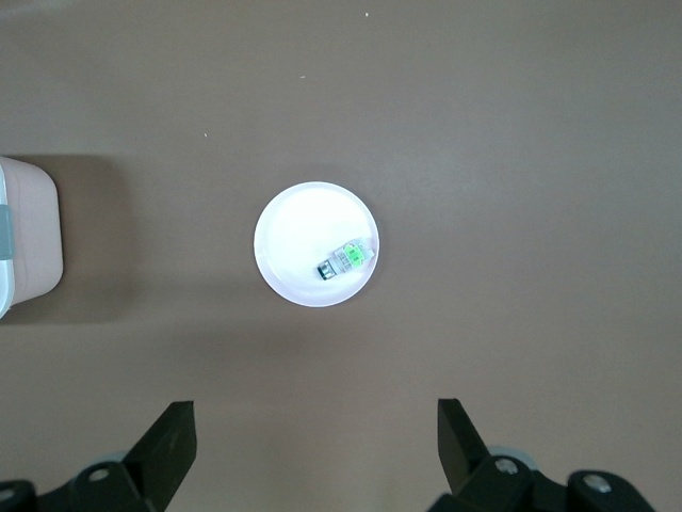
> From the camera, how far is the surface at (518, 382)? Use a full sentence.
In this image, the depth of the surface at (518, 382) is roughly 0.641 meters.
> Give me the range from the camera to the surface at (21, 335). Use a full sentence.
In this image, the depth of the surface at (21, 335) is roughly 0.642 meters.
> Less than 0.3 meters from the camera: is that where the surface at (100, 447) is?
Nope
